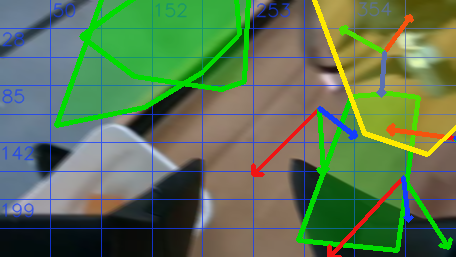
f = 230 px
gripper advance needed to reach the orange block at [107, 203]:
128 millimeters
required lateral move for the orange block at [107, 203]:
left
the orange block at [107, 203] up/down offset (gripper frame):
down by 118 millimeters
